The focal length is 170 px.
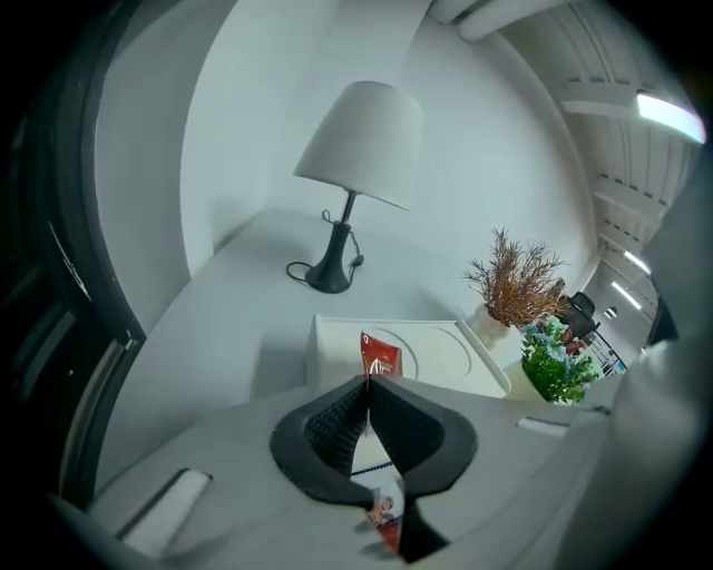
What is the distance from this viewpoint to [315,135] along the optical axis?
0.624ft

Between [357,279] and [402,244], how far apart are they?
57.1cm

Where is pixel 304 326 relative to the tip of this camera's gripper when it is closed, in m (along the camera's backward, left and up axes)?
(-0.148, 0.093, -0.011)

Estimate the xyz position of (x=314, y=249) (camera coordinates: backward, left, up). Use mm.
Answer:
(-481, 128, 109)

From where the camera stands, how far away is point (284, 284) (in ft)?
1.052

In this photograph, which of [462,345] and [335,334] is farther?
[462,345]

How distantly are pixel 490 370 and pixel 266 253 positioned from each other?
50.5 cm

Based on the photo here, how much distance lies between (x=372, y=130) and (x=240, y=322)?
319mm

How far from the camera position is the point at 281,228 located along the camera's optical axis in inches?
21.24

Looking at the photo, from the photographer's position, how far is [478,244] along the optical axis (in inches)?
45.80

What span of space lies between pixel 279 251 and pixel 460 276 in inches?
32.40

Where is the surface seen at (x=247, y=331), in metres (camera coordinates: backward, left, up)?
(-0.212, 0.158, -0.064)

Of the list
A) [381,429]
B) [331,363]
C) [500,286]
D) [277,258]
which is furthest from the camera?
[277,258]

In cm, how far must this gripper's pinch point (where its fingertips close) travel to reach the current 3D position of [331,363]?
4.3

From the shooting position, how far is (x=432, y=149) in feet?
2.432

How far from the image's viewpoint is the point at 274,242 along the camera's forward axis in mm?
445

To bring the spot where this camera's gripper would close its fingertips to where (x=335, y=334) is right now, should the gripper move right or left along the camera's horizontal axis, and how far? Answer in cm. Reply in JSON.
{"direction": "left", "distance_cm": 3.0}

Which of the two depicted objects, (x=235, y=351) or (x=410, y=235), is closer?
(x=235, y=351)

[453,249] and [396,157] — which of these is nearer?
[396,157]

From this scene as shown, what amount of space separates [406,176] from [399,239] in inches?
32.31

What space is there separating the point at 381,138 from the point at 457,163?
1036 millimetres

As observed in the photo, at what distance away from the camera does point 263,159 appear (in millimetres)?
475

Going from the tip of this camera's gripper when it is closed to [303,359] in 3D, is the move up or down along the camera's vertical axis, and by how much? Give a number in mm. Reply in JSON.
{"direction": "down", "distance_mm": 46}

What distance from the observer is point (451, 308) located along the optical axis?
46.9cm

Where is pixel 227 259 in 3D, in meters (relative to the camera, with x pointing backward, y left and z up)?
(-0.315, 0.288, 0.059)

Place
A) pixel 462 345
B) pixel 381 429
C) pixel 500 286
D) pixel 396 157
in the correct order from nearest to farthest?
1. pixel 381 429
2. pixel 396 157
3. pixel 462 345
4. pixel 500 286

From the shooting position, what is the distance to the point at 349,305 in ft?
1.095
